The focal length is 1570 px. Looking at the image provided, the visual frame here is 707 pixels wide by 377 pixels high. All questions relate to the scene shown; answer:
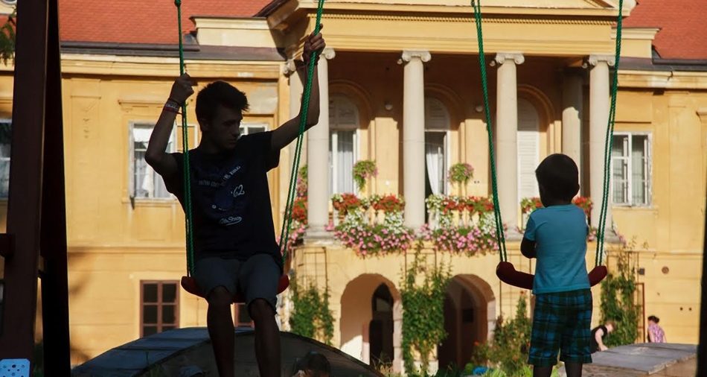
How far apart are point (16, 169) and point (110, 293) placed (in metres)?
24.0

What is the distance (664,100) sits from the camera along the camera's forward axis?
32406mm

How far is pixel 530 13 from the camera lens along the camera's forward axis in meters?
29.8

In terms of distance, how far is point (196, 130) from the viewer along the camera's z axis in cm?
3006

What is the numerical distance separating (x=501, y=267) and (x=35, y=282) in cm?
246

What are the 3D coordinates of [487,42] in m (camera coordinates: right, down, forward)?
(2.56, -2.78, 29.91)

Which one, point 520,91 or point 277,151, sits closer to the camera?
point 277,151

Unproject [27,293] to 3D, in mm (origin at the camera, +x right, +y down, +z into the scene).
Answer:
(-1477, 474, 7109)

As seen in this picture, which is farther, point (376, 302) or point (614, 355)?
point (376, 302)

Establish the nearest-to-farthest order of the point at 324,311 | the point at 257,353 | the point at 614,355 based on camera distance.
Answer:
the point at 257,353 → the point at 614,355 → the point at 324,311

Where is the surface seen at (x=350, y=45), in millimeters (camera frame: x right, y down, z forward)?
(-63, -2687, 29547)

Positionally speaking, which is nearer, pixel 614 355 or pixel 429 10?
pixel 614 355

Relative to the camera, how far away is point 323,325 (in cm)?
2831

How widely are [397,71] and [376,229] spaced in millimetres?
4109

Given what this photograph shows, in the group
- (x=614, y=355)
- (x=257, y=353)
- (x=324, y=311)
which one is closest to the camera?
(x=257, y=353)

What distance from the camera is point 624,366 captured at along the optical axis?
41.2 ft

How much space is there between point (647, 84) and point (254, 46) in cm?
806

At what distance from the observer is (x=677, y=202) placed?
32.5m

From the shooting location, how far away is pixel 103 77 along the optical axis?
31.2m

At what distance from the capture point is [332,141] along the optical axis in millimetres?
31875

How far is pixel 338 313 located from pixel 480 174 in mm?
5035

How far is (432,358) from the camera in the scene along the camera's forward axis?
1130 inches

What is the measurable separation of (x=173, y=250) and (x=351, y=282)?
3.62 meters
